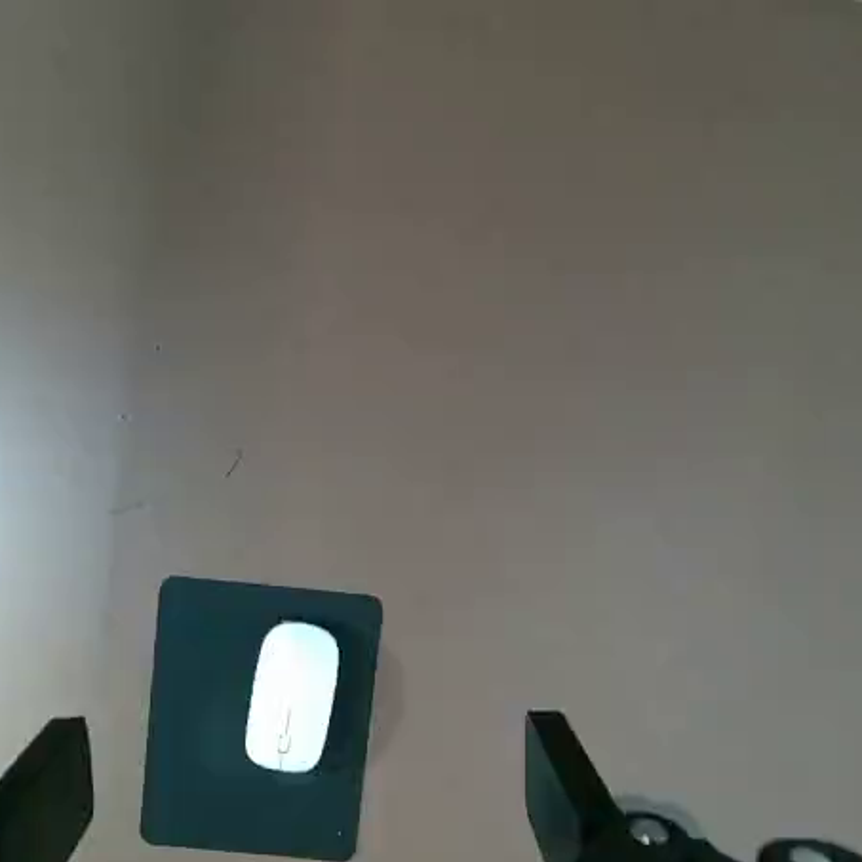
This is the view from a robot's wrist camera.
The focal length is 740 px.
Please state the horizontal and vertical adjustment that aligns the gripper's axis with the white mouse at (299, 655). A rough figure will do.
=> left 0.03 m and down 0.12 m
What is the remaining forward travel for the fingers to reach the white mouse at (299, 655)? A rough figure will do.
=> 0.35 m
